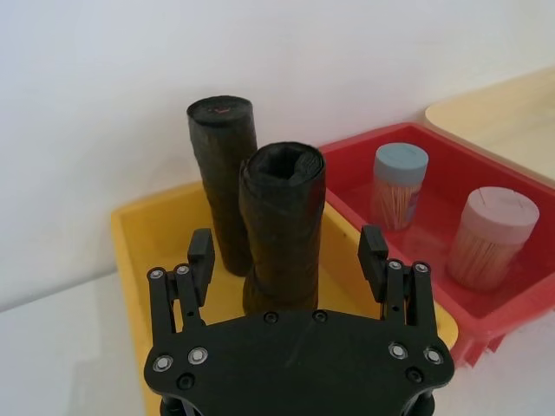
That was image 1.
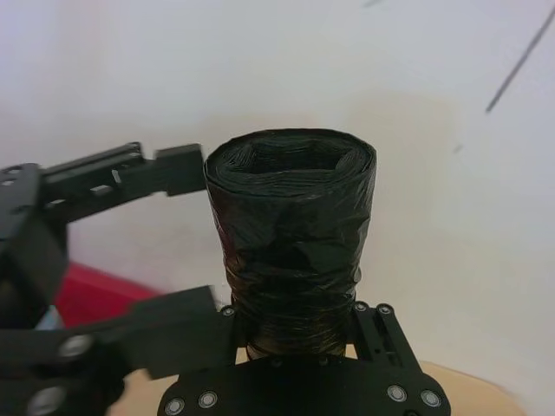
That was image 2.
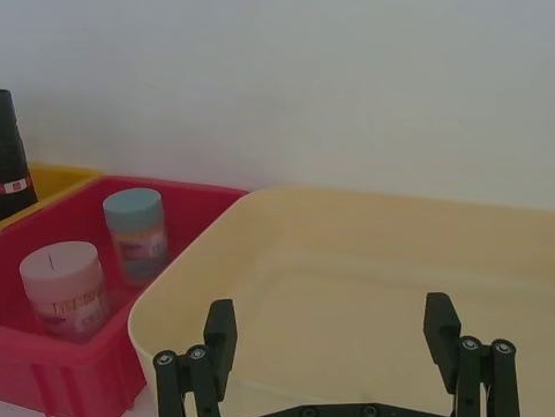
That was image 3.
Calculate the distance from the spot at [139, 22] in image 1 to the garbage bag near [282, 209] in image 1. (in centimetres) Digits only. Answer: 18.0
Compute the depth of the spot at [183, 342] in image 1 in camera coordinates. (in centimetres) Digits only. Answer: 12.0
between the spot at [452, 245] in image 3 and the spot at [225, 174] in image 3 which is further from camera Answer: spot at [225, 174] in image 3
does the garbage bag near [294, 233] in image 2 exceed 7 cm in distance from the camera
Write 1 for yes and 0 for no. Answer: 1
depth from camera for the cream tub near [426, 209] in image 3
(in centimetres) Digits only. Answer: 41.0
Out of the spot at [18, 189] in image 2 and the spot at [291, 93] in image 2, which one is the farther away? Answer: spot at [291, 93] in image 2
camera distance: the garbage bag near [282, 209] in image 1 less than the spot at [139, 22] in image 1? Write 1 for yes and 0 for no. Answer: 1
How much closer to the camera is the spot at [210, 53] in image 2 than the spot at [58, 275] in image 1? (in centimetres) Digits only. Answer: 11.2
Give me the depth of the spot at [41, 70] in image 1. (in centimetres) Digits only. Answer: 23.2
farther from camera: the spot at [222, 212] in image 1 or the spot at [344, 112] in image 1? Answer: spot at [344, 112] in image 1
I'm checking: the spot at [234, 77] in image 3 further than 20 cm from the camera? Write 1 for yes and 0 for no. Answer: 1
